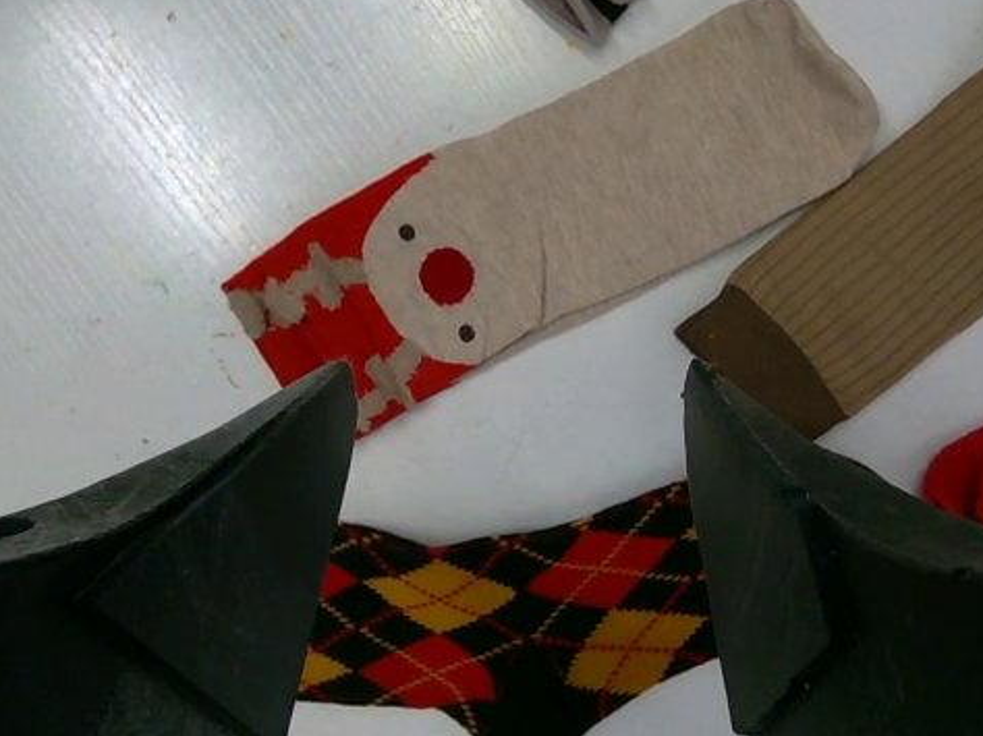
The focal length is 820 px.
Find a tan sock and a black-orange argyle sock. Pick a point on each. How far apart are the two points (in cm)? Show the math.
Tan sock: pixel (521, 227), depth: about 30.9 cm
Black-orange argyle sock: pixel (525, 635), depth: about 32.7 cm
Gap in the image plane: about 16.3 cm
Depth gap = 32.7 - 30.9 = 1.8 cm
Distance = sqrt(gap in the image plane^2 + depth gap^2) = sqrt(16.3^2 + 1.8^2) = 16.4 cm
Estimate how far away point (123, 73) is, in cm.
31.0
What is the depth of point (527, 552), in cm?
32.5
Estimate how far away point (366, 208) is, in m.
0.308
